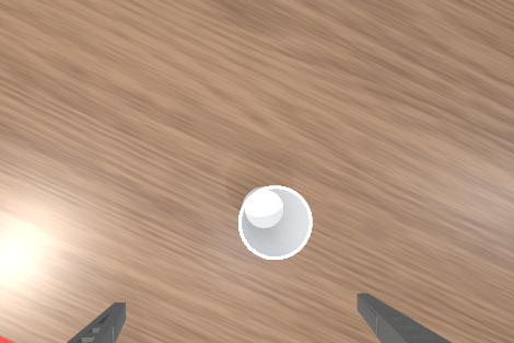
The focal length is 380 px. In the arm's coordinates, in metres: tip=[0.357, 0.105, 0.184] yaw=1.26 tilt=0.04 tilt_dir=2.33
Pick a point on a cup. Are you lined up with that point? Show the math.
Cup: pixel (275, 221)
Spot straight below the gripper: (220, 202)
Error right in the image ≈ 0.064 m
Error up in the image ≈ -0.025 m
Image right, in the arm's axes = (cos(yaw), sin(yaw)) = (cos(1.26), sin(1.26)) = (0.306, 0.952)
Image up, in the arm's axes = (-sin(yaw), cos(yaw)) = (-0.952, 0.306)
Move = error right * image right + error up * image up = 0.064 * (0.306, 0.952) + (-0.025) * (-0.952, 0.306) = (0.043, 0.053) m
Goal = tip + move = (0.357, 0.105) + (0.043, 0.053) = (0.400, 0.158) m
Distance to move = sqrt(0.043^2 + 0.053^2) = 0.068 m
Lined up (within 0.02 m)? 0.068 >= 0.02, so no
